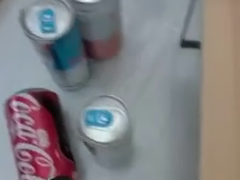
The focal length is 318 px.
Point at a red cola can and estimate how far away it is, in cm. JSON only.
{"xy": [37, 140], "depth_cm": 34.2}
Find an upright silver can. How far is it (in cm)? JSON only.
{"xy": [105, 130], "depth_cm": 28.2}
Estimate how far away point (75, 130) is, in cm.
41.6
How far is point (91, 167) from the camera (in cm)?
40.6
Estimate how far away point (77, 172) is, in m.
0.404
